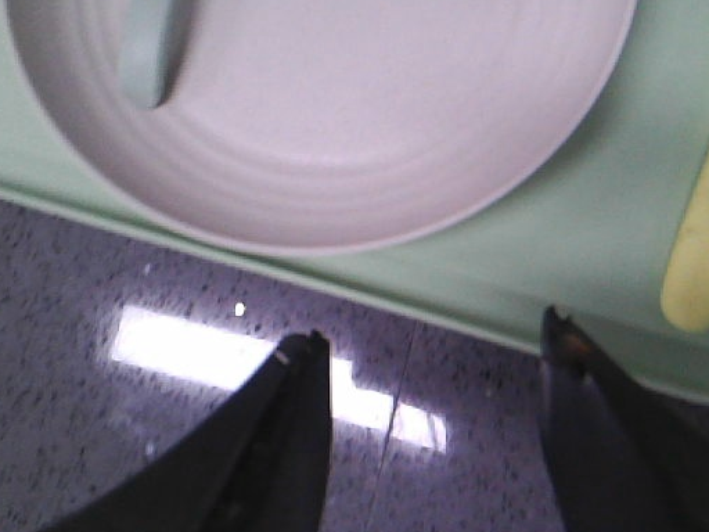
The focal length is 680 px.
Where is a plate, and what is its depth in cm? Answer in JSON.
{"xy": [403, 39], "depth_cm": 26.4}
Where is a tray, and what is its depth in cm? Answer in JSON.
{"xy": [579, 240], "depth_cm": 25.0}
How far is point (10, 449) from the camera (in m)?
0.259
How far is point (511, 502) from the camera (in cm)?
24.2
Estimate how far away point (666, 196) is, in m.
0.250
